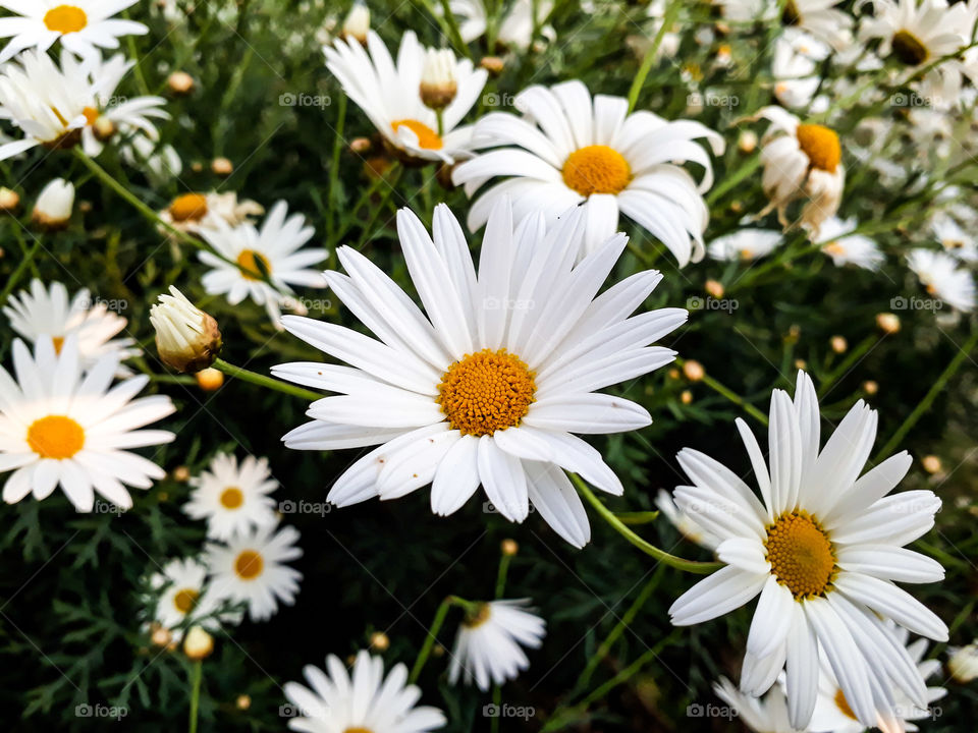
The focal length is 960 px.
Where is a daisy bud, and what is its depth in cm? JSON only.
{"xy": [184, 333], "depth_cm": 13.8}
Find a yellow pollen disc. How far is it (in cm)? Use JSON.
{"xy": [486, 392], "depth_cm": 14.5}
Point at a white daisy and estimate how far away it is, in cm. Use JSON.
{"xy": [483, 369], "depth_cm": 14.8}
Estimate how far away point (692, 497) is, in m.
0.13
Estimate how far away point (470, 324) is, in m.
0.15
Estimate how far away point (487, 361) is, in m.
0.15
